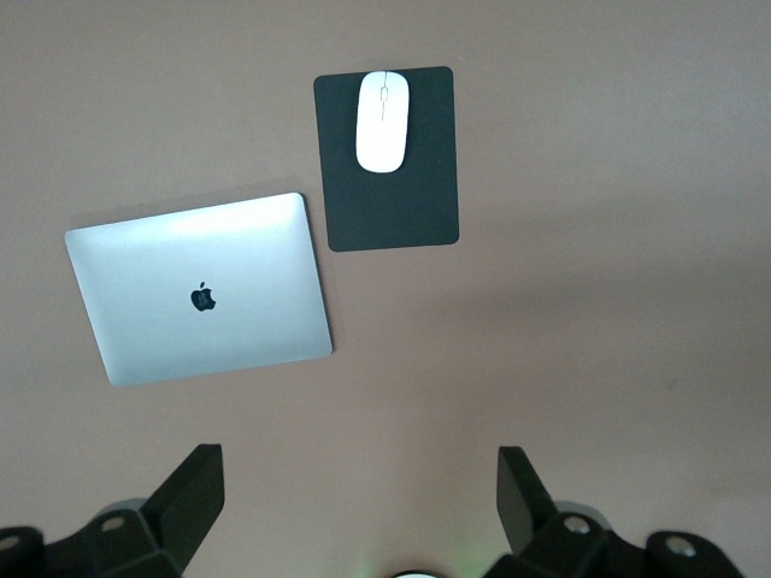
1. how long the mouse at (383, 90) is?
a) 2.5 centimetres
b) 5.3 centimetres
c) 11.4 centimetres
c)
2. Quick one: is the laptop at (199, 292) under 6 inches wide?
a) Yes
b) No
b)
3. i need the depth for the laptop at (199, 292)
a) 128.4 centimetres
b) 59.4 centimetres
b)
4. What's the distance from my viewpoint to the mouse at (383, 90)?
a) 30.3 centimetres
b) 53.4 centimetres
b)
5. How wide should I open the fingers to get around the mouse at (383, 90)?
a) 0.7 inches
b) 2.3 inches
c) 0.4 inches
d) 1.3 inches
b)
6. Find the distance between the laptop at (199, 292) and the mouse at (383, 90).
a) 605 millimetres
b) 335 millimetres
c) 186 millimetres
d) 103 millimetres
b)
